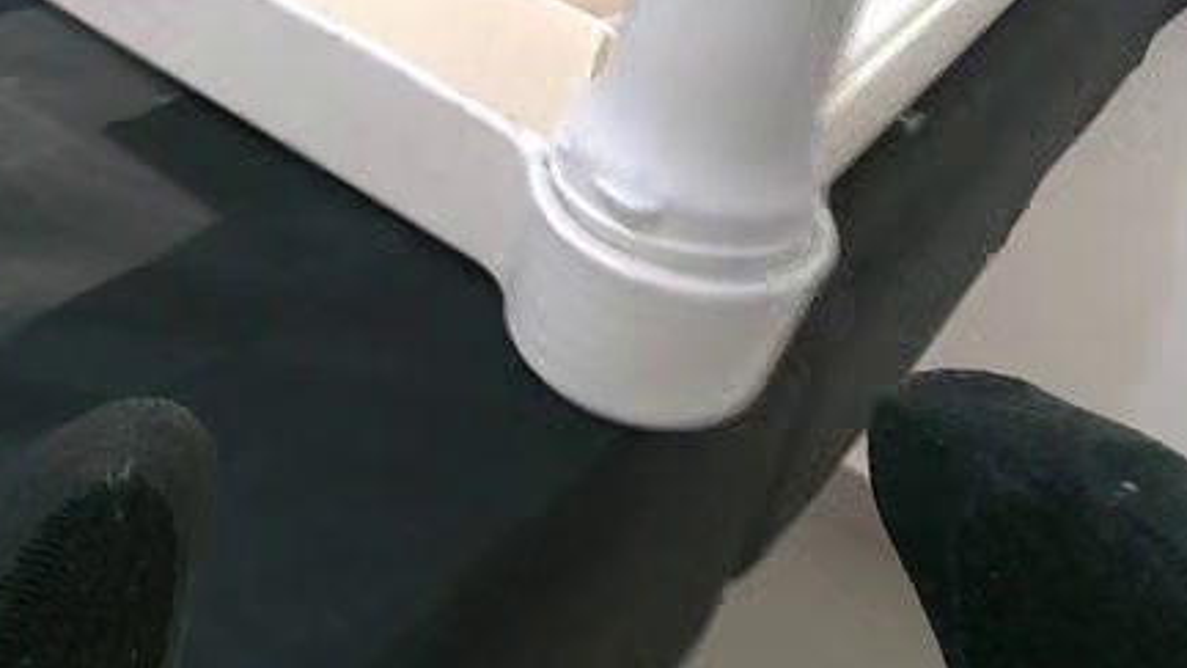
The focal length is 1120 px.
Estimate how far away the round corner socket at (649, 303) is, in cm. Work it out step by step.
Physical span ≈ 5.5 cm
Edges: (507, 283), (795, 325)
Span in pixels = √((795 − 507)² + (325 − 283)²) = 291 px
Distance = focal length × physical span ÷ span in pixels = 1120 × 5.5 ÷ 291 = 21.2 cm
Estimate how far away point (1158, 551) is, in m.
0.069
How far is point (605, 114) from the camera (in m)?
0.187
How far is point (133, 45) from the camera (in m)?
0.284
